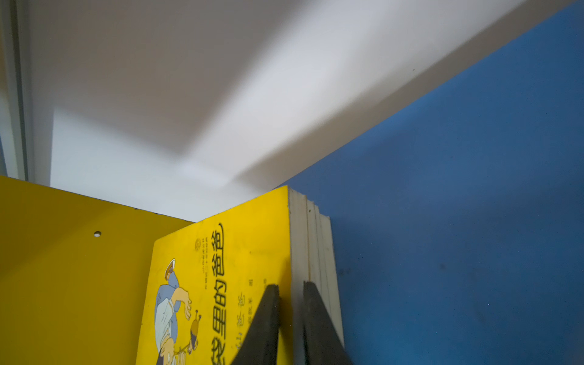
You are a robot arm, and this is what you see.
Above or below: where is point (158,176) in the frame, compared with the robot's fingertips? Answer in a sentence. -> In the frame, point (158,176) is above the robot's fingertips.
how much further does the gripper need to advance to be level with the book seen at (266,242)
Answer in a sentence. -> Counting only the direction the gripper points, the book seen at (266,242) is ahead of the jaw tips by 0.023 m.
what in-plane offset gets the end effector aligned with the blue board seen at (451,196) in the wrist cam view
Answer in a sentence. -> You point straight at the blue board seen at (451,196) after moving 0.089 m right and 0.028 m up.
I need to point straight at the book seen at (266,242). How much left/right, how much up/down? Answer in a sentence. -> The planar move that aligns the end effector with the book seen at (266,242) is 0.011 m left and 0.007 m up.
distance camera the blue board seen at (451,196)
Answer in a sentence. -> From the viewpoint of this photo, the blue board seen at (451,196) is 0.111 m away.
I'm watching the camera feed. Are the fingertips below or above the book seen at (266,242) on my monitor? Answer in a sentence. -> The fingertips appear below the book seen at (266,242) in the shot.
